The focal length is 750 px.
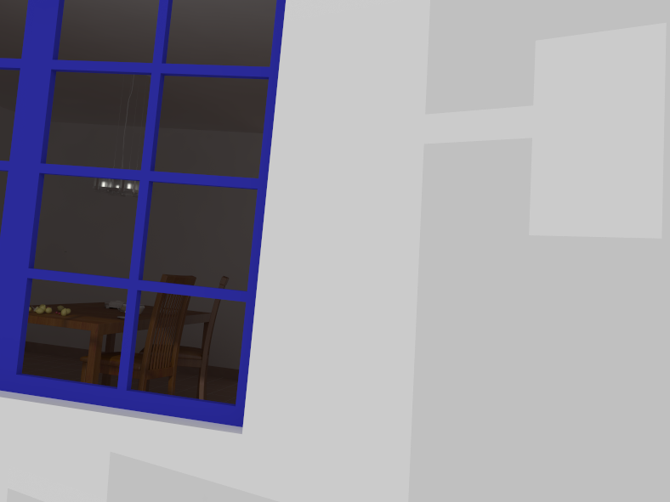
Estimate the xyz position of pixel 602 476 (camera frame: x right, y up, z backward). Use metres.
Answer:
(0.67, -0.57, -1.91)

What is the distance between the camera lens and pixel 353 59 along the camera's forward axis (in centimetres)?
210

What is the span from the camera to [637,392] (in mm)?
1897

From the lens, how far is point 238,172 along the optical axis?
7.68 m

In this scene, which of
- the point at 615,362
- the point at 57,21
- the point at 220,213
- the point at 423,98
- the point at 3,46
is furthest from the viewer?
the point at 220,213

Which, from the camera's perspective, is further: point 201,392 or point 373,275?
point 201,392

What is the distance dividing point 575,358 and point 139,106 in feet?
18.6

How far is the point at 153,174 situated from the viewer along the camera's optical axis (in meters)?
2.31

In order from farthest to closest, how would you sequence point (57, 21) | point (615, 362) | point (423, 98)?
point (57, 21), point (423, 98), point (615, 362)

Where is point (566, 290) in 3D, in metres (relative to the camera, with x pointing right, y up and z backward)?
(0.60, -0.10, -1.95)

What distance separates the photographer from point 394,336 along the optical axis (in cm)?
204

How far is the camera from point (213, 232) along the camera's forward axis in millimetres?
7707

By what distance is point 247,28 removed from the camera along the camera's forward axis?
422cm

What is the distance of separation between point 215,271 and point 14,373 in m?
5.31

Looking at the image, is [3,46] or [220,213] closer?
[3,46]

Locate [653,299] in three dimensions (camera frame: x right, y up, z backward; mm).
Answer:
(797, -121, -1898)

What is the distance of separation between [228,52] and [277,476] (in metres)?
3.30

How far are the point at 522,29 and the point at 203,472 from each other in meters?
1.50

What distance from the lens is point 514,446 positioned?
1.96 metres

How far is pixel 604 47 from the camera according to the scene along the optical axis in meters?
1.95

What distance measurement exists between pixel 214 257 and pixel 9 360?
5.32 meters

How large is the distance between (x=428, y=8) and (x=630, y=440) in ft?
4.08
